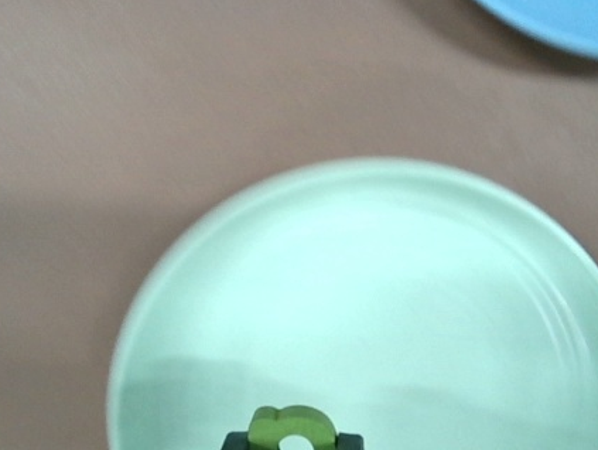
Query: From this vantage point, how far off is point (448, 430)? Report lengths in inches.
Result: 8.5 in
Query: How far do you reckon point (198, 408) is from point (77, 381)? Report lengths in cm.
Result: 5.4 cm
